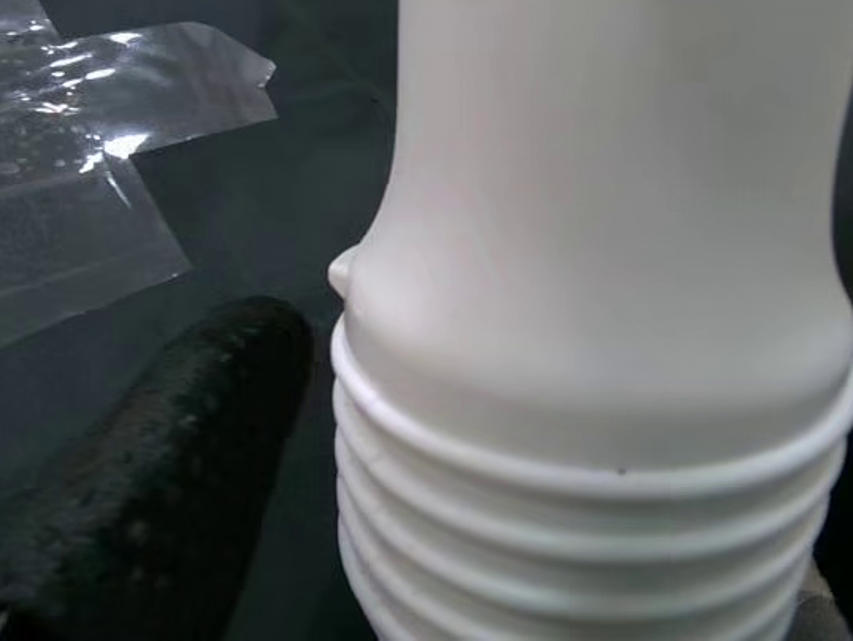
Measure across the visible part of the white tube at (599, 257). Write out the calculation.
Actual size ≈ 4.9 cm
Edge pixels: (364, 242), (834, 272)
Apparent size = √((834 - 364)² + (272 - 242)²) = 471 px
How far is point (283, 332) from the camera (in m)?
0.085
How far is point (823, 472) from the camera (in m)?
0.065
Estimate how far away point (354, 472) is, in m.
0.068
